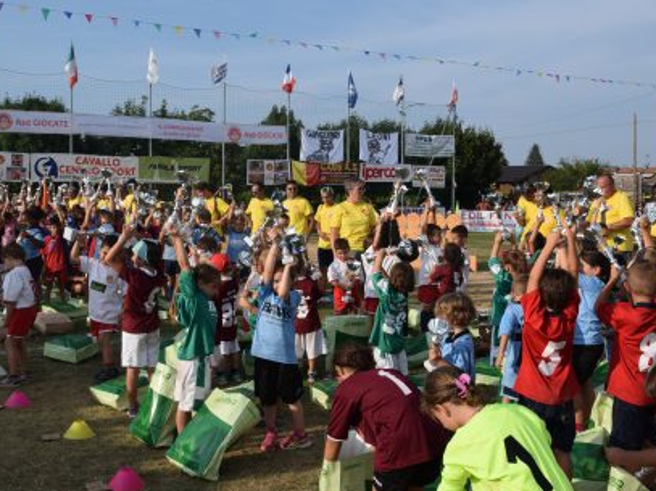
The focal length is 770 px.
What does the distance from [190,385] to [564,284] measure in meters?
2.97

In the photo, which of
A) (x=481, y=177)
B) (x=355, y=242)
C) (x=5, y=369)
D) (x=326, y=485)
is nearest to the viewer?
(x=326, y=485)

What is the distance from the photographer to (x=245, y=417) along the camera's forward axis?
18.3 ft

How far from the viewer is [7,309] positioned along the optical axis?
25.8ft

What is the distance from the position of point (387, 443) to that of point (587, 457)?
196 centimetres

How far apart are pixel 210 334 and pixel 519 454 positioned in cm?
355

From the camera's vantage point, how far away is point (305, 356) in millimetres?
8355

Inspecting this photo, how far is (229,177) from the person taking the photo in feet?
130

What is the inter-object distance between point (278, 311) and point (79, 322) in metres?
6.29

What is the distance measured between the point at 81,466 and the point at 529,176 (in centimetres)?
6878

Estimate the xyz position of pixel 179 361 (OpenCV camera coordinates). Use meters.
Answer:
(-1.17, 0.91, 6.07)

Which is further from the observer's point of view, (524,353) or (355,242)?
(355,242)

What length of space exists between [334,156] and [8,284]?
2533 cm

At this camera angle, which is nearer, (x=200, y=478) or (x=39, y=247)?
(x=200, y=478)

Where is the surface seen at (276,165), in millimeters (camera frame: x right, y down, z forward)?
(-2128, -3330, 31779)

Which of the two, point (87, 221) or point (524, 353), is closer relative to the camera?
point (524, 353)

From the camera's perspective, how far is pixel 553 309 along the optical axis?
4.71 m

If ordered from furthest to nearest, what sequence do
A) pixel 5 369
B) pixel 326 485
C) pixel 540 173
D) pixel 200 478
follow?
pixel 540 173 → pixel 5 369 → pixel 200 478 → pixel 326 485

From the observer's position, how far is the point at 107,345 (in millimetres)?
8100

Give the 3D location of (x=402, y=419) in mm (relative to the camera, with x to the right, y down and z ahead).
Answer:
(388, 909, 4011)

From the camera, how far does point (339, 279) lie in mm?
9522

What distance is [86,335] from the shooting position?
9.58 m

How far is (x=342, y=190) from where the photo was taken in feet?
123
